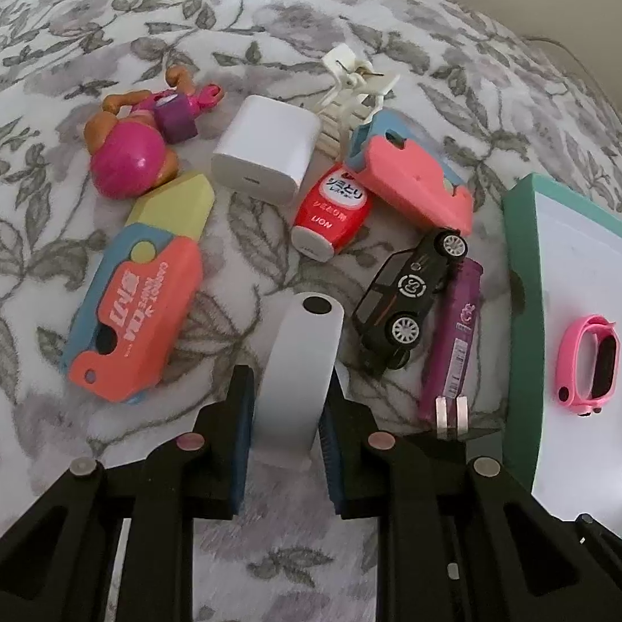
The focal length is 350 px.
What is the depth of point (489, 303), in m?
0.161
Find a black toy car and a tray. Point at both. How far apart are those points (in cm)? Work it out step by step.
Black toy car: pixel (388, 320), depth ≈ 12.3 cm
Tray: pixel (578, 260), depth ≈ 17.5 cm
Offset in the image plane ≈ 16.6 cm
Depth offset = 17.5 - 12.3 = 5.2 cm
Straight-line distance = √(offset in the image plane² + depth offset²) = √(16.6² + 5.2²) = 17.4 cm
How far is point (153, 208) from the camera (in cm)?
14.3
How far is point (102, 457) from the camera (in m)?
0.123
